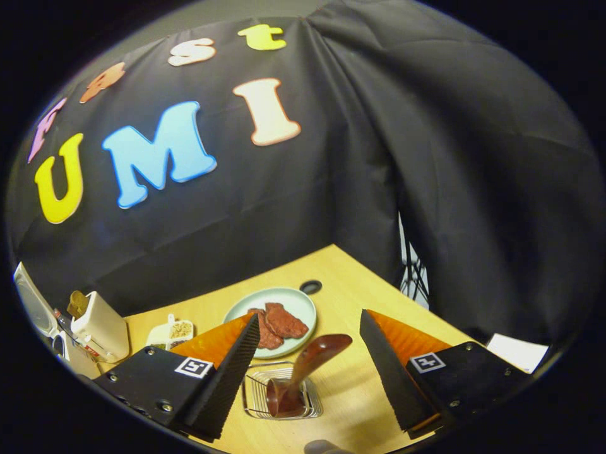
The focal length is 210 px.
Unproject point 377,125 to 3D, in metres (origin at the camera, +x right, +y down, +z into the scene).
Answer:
(0.244, -0.384, 0.561)

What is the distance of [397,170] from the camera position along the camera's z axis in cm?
59.4

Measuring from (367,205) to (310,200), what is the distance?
201mm

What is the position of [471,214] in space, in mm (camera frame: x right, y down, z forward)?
(491, -47, 443)

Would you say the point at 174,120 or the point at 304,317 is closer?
the point at 304,317

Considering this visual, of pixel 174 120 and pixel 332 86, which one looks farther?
pixel 332 86

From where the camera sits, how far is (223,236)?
61.1 cm

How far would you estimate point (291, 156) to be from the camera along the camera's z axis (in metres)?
0.631

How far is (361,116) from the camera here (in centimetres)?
60.3

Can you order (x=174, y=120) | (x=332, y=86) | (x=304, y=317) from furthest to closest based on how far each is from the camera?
1. (x=332, y=86)
2. (x=174, y=120)
3. (x=304, y=317)

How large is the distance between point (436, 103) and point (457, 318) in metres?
0.831

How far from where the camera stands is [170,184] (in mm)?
515

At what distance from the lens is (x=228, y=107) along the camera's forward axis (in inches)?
20.48

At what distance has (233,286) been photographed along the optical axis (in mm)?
535

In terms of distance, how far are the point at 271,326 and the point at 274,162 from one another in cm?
52.7

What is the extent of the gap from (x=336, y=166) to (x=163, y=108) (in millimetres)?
659

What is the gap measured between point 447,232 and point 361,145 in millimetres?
437

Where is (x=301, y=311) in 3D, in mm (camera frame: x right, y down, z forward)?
(-4, 194, 382)

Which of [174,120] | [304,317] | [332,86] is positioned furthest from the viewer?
[332,86]

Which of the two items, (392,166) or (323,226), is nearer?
(392,166)

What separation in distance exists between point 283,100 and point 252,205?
43.3 centimetres

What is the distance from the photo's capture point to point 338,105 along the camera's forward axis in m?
0.617

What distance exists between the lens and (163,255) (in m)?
0.542
